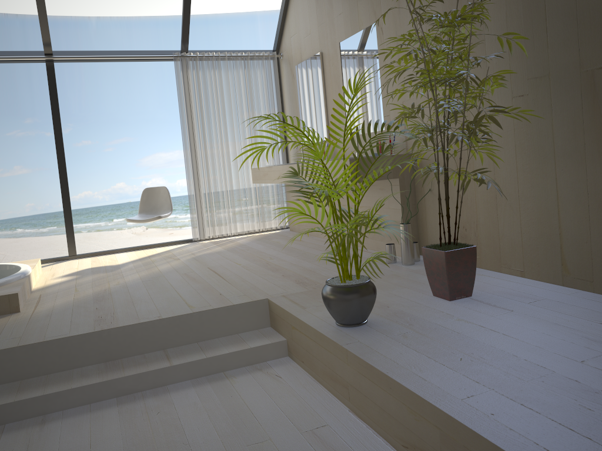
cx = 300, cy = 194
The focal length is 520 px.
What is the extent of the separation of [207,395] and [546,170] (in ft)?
6.80

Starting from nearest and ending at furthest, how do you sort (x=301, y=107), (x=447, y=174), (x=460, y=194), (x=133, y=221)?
1. (x=447, y=174)
2. (x=460, y=194)
3. (x=133, y=221)
4. (x=301, y=107)

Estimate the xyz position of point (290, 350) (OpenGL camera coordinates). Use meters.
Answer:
(-0.06, -0.84, -2.78)

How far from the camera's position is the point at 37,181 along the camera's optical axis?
14.4 metres

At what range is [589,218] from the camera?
2564 mm

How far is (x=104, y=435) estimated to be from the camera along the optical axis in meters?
2.14

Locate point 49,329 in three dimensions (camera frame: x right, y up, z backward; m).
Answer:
(-1.37, -0.74, -2.84)

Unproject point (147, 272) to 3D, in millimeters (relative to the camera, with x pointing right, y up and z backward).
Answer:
(-1259, -644, -4264)

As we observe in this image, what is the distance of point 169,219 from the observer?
51.6ft

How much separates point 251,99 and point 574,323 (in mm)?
4495

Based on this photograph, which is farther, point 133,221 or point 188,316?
point 133,221

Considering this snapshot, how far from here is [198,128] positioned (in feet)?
18.9

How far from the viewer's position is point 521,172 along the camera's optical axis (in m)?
2.93

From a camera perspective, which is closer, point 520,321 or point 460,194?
point 520,321

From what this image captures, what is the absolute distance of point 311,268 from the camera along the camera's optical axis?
381 cm

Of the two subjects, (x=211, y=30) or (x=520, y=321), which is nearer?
(x=520, y=321)

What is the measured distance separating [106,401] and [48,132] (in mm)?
13783

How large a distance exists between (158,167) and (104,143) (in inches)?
64.8

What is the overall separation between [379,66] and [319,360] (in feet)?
8.47

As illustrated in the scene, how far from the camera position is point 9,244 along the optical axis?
14.0 meters

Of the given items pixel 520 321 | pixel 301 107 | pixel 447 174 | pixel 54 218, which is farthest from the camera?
pixel 54 218

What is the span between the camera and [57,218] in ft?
48.0

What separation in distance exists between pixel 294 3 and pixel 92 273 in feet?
11.3
